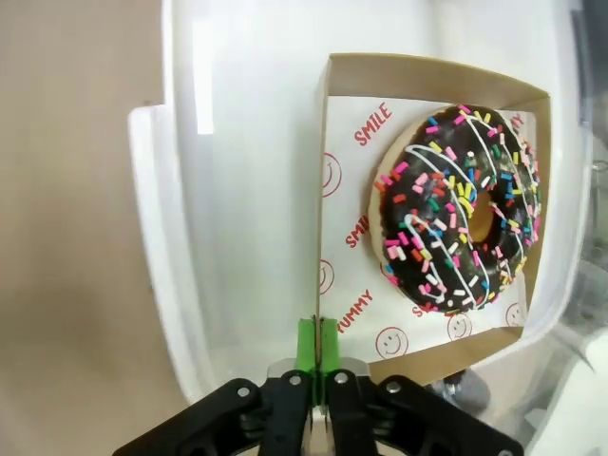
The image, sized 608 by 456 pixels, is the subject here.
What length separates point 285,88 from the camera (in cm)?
15.0

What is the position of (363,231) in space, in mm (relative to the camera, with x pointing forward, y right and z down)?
(148, 26, -2)

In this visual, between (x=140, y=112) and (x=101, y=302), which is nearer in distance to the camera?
(x=140, y=112)

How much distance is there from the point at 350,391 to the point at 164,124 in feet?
0.392

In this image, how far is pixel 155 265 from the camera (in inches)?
5.50

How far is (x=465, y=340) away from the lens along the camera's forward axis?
0.168 metres

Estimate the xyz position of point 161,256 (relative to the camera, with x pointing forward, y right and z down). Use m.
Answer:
(0.139, -0.062, 0.009)

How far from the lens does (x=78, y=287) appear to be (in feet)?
0.515

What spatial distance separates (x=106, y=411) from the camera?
7.09 inches

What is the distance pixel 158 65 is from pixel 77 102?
45 millimetres

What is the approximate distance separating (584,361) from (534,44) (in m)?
0.412

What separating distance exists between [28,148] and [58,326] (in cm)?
10.1

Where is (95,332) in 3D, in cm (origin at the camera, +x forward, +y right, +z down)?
(16.6, -12.0, 5.6)

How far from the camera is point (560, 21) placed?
17.4cm

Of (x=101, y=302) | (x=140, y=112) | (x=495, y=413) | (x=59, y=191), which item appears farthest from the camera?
(x=495, y=413)

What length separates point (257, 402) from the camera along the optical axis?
90mm

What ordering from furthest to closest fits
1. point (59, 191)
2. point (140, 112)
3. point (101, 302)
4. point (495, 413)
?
point (495, 413)
point (101, 302)
point (59, 191)
point (140, 112)

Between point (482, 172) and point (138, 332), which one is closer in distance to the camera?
point (482, 172)

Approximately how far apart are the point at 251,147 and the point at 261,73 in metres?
0.036

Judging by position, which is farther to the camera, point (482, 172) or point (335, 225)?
point (335, 225)

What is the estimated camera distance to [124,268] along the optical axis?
162mm

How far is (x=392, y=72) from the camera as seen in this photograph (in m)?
0.115

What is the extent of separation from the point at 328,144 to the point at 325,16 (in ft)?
0.233
